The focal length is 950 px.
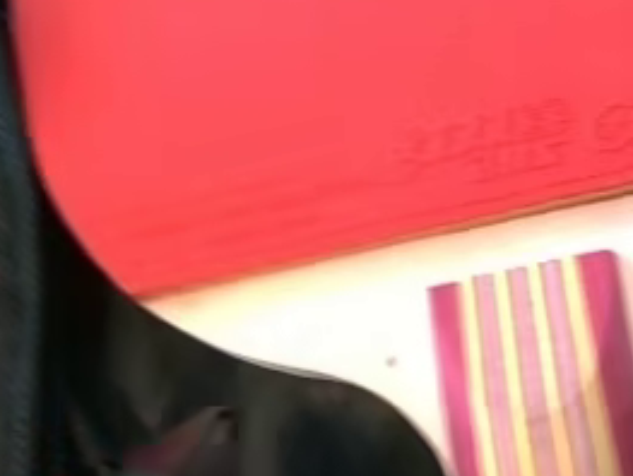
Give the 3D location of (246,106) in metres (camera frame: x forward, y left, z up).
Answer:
(0.141, 0.010, 0.018)

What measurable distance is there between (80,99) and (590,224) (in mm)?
77

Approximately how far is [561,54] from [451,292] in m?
0.036

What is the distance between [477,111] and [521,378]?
0.038 m

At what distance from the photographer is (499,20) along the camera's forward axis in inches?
5.19

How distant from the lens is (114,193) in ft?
0.469

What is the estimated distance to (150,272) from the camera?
13.8cm

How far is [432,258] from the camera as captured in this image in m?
0.127

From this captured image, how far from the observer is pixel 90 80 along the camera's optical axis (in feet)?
0.487

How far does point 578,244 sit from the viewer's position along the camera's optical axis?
122 mm

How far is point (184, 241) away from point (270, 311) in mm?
17

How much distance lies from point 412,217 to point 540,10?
3.3 centimetres

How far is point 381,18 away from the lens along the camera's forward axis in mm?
138

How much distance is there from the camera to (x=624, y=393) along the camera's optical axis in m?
0.113

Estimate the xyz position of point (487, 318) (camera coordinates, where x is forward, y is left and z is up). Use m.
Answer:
(0.121, -0.022, -0.010)

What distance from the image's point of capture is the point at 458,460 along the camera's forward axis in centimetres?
11.6

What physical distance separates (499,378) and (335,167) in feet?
0.127

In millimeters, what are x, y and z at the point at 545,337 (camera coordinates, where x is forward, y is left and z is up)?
(118, -29, -13)
